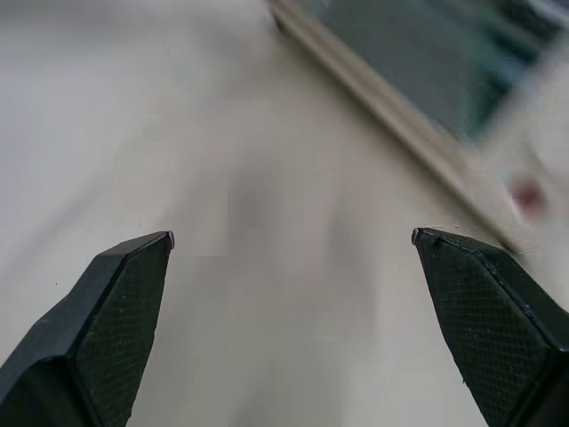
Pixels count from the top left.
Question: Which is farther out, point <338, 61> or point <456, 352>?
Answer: Depth comparison of point <338, 61> and point <456, 352>: the farther is point <338, 61>.

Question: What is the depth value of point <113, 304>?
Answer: The depth of point <113, 304> is 6.6 cm.

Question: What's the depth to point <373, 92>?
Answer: Point <373, 92> appears at a camera distance of 21.0 cm.

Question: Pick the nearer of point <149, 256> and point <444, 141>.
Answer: Weighing point <149, 256> against point <444, 141> for camera distance, the nearer is point <149, 256>.

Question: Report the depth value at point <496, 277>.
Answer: The distance between the lens and point <496, 277> is 6.7 cm.

